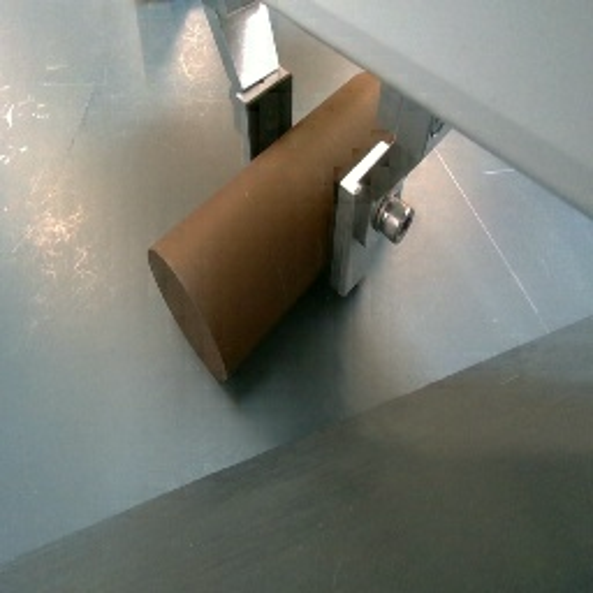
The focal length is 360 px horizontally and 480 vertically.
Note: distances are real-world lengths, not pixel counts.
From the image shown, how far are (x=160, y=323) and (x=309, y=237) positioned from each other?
62mm

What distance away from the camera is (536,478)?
0.072 meters

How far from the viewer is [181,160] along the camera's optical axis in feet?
0.587

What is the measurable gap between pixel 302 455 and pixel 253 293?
0.041m

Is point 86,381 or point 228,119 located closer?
point 86,381

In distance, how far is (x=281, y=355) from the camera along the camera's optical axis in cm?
13.4

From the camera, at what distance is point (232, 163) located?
0.178 metres

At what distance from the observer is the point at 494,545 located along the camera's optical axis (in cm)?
6.1

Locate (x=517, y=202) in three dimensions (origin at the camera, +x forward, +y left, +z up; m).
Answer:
(0.169, -0.108, 0.033)

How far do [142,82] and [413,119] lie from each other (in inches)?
6.47

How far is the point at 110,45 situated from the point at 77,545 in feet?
0.716

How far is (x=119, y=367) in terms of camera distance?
13.1cm

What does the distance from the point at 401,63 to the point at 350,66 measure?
161 millimetres

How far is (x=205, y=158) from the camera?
18.0 cm

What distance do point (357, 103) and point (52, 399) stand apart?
14.2cm

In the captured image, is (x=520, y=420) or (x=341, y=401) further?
(x=341, y=401)

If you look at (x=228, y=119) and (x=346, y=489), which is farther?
(x=228, y=119)

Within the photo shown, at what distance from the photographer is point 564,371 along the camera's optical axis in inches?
4.14

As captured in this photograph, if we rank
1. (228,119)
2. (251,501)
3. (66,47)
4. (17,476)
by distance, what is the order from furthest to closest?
(66,47)
(228,119)
(17,476)
(251,501)

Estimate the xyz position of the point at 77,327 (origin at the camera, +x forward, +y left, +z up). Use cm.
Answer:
(13.8, 8.2, -0.9)

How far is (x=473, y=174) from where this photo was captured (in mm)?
177

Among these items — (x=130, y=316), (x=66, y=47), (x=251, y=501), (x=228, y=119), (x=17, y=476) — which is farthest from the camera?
(x=66, y=47)

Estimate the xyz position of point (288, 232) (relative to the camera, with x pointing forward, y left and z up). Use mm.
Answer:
(123, 0, 16)
